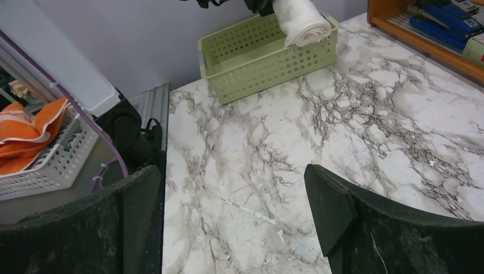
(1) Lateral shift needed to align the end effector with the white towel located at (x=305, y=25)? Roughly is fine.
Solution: right 12 centimetres
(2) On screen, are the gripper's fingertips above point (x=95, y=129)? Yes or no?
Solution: no
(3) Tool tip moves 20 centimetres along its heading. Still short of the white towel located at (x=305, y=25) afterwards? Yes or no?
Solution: yes
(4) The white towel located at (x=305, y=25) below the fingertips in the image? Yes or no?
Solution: no
